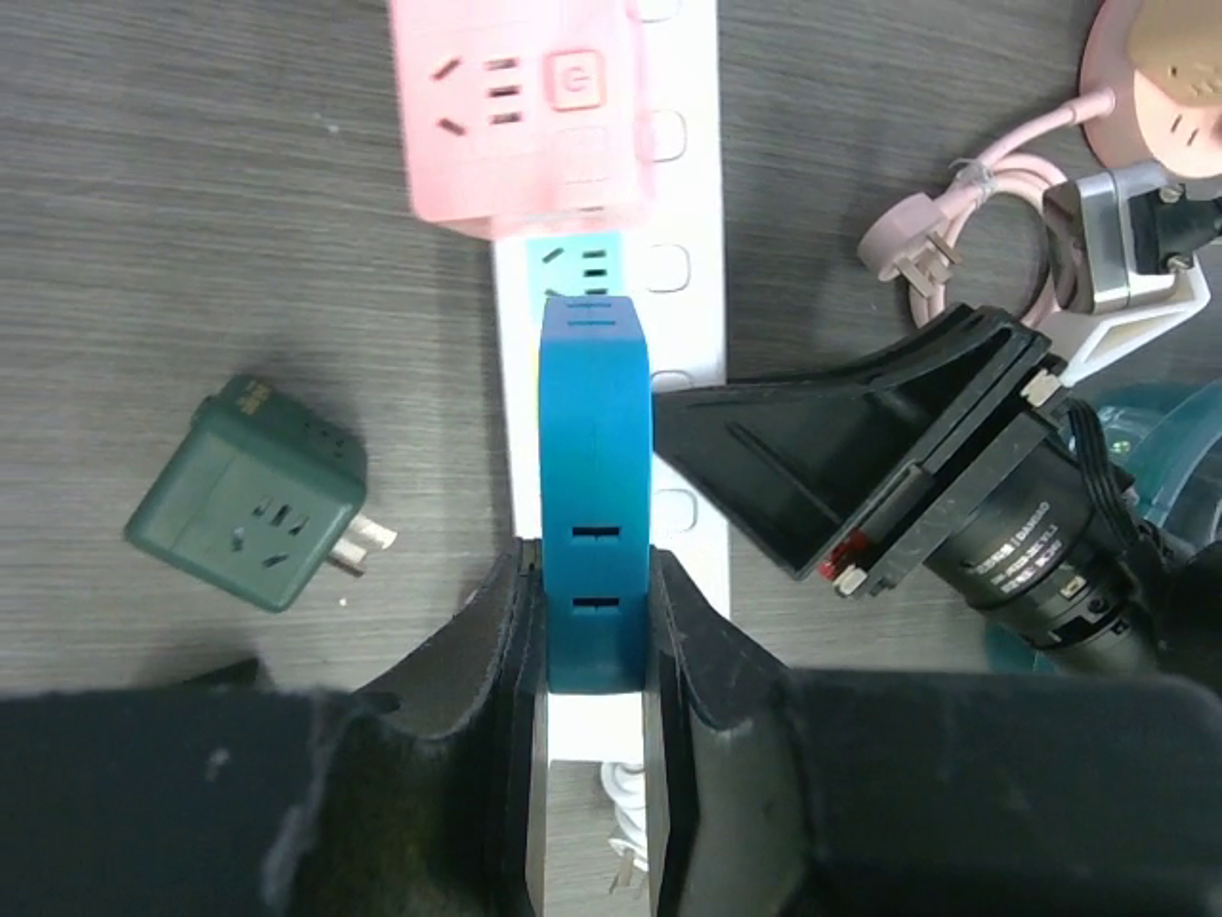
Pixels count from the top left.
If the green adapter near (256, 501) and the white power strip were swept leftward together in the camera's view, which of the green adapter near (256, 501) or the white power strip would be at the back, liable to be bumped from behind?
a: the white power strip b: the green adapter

a

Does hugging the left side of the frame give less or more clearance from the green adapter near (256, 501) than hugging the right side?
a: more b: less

b

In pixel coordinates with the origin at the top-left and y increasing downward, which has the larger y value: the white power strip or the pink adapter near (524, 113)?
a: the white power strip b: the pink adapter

a

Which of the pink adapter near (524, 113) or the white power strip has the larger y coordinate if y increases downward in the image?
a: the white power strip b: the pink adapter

a

